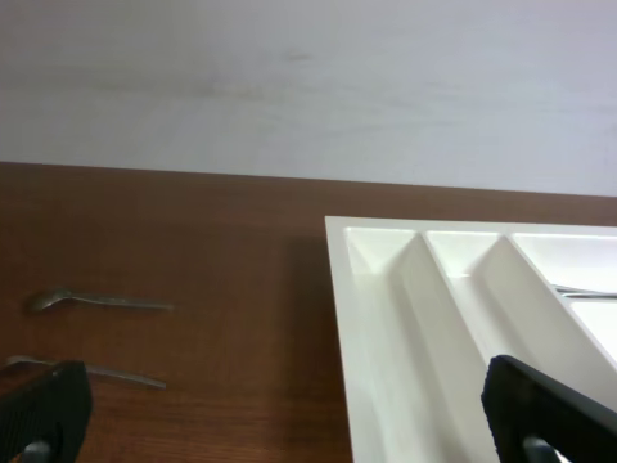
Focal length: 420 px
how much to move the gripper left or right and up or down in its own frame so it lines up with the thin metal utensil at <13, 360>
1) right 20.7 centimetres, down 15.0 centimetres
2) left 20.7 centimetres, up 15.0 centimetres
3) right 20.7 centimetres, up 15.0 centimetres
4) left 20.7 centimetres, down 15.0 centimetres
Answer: 4
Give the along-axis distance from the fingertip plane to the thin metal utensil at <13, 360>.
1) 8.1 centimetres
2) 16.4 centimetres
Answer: 2
